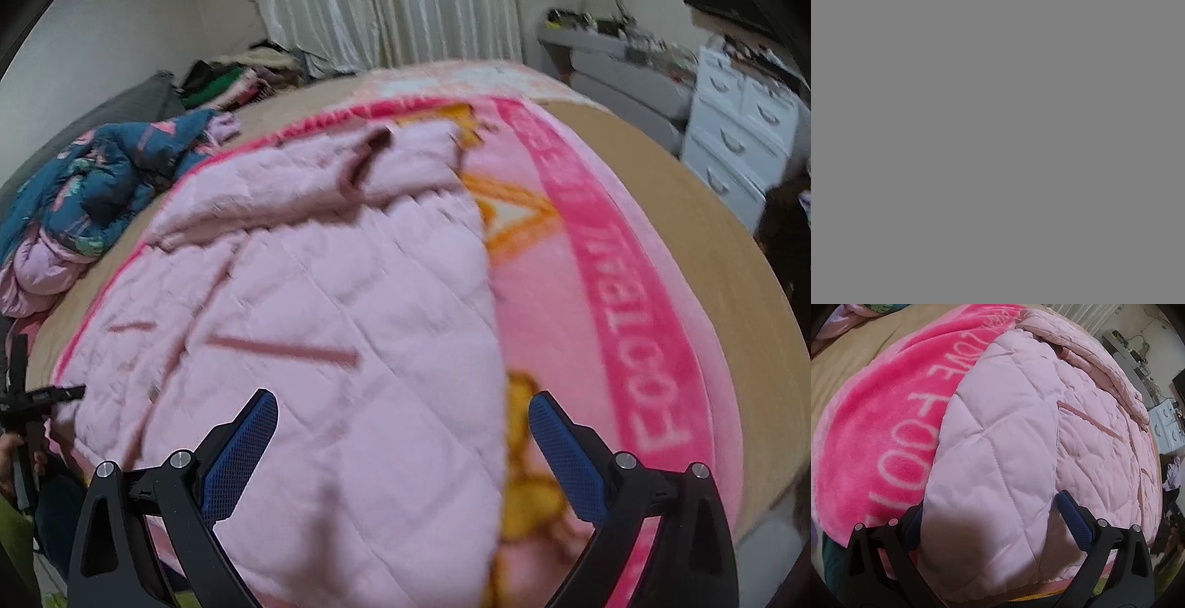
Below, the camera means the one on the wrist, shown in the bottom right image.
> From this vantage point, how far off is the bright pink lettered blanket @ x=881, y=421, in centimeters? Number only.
9.7
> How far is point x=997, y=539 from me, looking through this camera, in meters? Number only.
0.068
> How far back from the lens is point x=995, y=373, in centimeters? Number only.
10.9
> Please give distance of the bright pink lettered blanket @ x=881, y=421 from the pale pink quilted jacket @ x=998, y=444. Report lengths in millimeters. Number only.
109
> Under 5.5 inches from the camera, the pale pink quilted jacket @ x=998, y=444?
yes
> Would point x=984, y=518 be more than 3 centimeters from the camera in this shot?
yes
